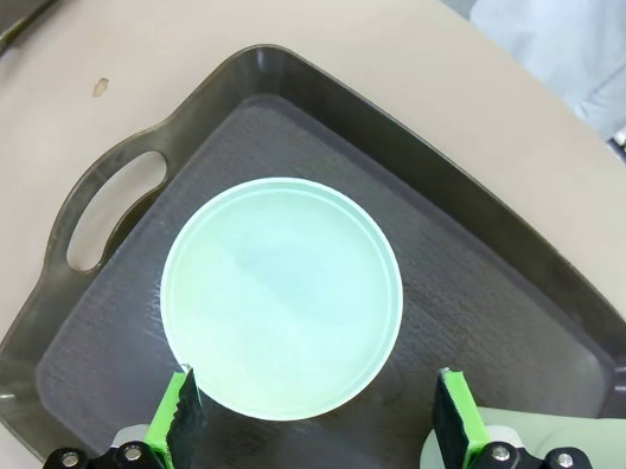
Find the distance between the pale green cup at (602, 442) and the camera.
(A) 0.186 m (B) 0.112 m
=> (B)
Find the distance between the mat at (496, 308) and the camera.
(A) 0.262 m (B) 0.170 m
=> (A)
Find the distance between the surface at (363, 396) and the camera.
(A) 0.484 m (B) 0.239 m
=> (B)
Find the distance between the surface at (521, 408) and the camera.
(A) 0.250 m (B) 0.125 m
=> (A)
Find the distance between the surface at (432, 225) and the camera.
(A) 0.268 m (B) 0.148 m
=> (A)
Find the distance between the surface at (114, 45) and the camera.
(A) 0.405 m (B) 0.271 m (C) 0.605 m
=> (B)
